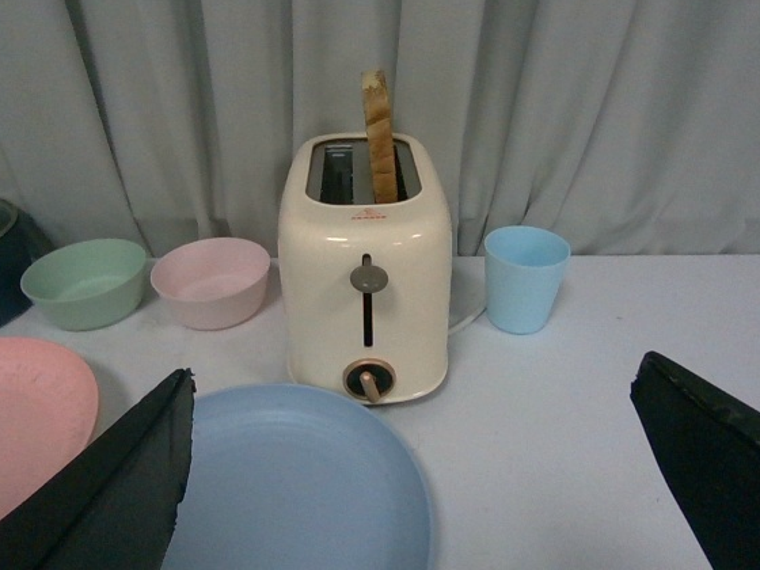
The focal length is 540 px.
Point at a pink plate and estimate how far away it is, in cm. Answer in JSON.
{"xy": [4, 406], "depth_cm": 44.2}
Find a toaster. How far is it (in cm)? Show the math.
Location: (367, 265)
Opposite edges: (280, 268), (451, 268)
Apparent span = 451 − 280 = 171 px
Actual span ≈ 12.3 cm
Distance from the camera = focal length × actual span / apparent span = 540 × 12.3 / 171 = 38.8 cm
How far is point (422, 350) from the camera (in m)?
0.406
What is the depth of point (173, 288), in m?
0.560
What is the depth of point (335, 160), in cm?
50.4
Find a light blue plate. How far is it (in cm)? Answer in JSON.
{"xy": [303, 482], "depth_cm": 37.5}
